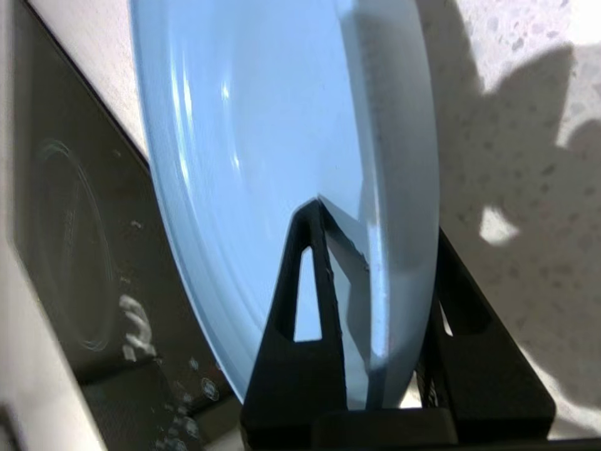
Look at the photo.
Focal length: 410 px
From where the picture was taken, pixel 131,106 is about 0.311 m away.
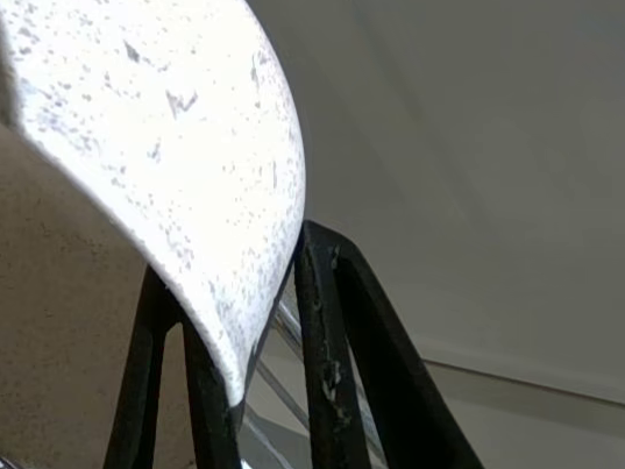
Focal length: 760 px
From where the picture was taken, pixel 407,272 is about 0.346 m away.
